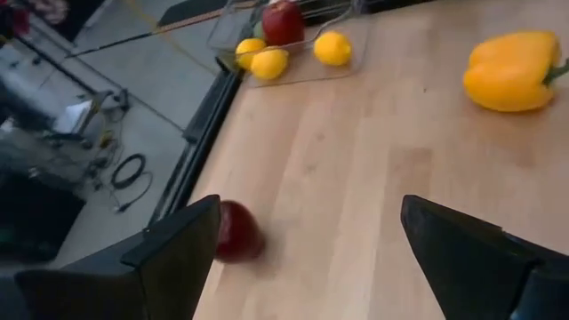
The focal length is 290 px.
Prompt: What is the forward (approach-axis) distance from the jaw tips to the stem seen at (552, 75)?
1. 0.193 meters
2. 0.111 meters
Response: 1

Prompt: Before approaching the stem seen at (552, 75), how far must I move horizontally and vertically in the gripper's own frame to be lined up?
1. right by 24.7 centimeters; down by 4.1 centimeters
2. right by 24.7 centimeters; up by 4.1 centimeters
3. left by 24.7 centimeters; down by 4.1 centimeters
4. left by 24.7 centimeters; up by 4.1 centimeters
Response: 2

